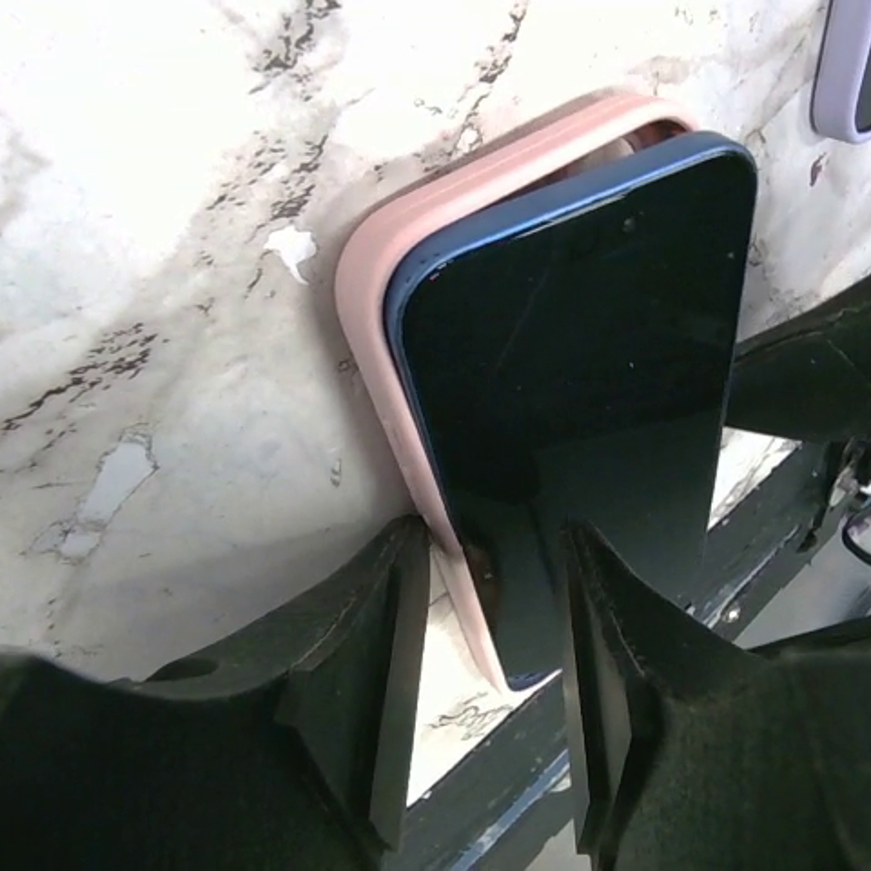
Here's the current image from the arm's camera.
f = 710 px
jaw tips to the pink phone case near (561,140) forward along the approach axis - 31 millimetres
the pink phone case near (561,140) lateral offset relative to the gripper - right by 13 millimetres
